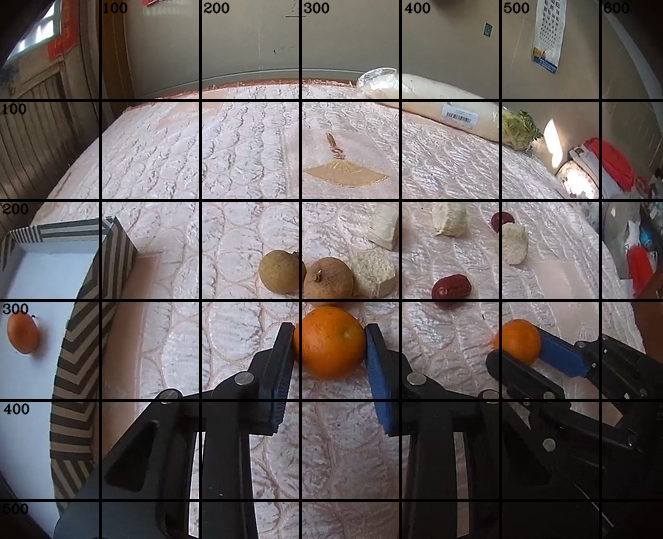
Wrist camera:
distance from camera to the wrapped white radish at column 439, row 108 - 30.4 cm.
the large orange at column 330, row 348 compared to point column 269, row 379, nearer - Point column 269, row 379.
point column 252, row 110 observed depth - 29.6 cm.
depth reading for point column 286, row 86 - 36.7 cm.
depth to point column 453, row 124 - 32.4 cm.
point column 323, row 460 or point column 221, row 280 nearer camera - Point column 323, row 460.
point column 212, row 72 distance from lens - 46.8 cm.
